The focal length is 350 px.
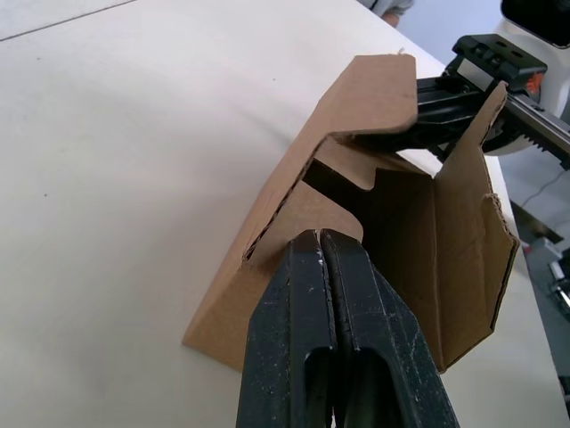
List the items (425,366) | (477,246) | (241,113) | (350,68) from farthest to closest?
1. (241,113)
2. (350,68)
3. (477,246)
4. (425,366)

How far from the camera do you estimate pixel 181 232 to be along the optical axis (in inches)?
5.97

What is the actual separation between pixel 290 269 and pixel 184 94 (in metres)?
0.179

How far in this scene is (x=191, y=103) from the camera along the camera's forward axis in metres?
0.213

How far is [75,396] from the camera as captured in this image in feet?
0.326

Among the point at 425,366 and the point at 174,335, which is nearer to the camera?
the point at 425,366

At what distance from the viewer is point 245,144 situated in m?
0.210

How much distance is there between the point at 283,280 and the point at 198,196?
0.109 m

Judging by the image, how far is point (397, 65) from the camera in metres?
0.125

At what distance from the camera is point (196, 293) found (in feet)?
0.443

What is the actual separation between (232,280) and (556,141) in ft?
0.523

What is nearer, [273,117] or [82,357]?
[82,357]

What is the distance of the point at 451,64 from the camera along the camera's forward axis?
173 millimetres

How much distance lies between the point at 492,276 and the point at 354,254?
37mm

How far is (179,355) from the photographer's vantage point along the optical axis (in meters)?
0.117

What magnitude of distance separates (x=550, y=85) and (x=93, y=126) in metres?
0.225

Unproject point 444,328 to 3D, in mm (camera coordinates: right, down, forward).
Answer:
(44, 32, 95)

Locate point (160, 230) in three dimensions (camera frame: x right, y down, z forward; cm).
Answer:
(-5.3, 0.7, 14.8)

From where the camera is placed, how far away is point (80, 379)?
0.102m

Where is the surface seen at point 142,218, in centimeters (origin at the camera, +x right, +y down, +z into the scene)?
(-6.0, 0.3, 14.8)

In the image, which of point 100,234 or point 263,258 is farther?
point 100,234

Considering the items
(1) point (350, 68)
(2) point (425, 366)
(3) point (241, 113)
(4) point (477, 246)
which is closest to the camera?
(2) point (425, 366)

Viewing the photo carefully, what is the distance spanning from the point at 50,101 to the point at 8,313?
10.9 centimetres
